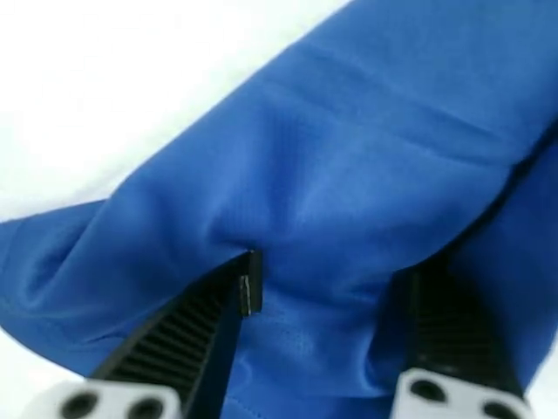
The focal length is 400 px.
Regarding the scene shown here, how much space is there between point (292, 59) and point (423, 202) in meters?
0.046

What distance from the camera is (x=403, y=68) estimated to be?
8.3 cm

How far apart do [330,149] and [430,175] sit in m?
0.024

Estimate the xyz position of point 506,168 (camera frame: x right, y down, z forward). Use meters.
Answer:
(0.055, -0.008, 0.092)

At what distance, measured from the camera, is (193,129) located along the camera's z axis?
0.308 feet

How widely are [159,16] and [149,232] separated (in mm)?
51

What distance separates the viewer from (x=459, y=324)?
0.089m

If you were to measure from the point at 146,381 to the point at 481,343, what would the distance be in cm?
6.9

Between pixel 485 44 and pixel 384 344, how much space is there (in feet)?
0.277

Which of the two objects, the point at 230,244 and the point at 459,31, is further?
the point at 230,244

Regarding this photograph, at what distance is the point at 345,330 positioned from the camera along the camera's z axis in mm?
119

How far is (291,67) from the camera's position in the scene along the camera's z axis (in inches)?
3.36

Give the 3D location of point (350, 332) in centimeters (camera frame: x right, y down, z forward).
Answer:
(2.4, 3.8, 11.9)

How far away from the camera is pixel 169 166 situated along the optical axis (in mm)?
95

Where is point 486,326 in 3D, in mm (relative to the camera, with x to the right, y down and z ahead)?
(48, 27, 89)

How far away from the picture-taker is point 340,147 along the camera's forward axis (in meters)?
0.091

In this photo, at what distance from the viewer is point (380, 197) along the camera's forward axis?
0.095 meters

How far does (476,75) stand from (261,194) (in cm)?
5.4

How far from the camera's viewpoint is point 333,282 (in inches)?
4.35
